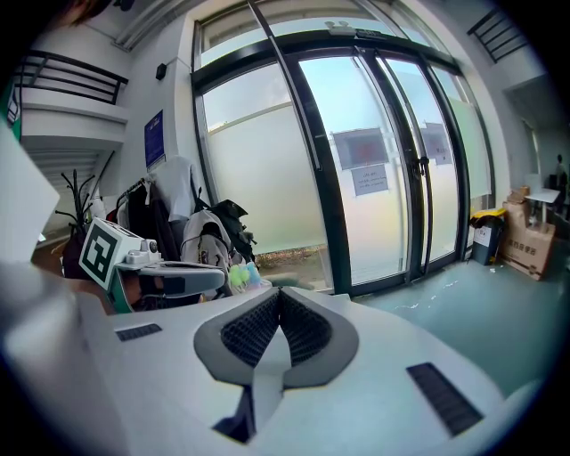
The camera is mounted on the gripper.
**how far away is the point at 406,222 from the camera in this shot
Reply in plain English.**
That's 95.7 cm.

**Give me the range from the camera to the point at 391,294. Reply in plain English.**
Estimated at 101.4 cm.

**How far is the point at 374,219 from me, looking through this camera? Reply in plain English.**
I'd estimate 100.8 cm.

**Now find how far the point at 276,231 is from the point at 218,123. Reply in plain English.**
It comes to 117.8 cm.

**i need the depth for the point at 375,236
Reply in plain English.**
Roughly 103.9 cm from the viewpoint.

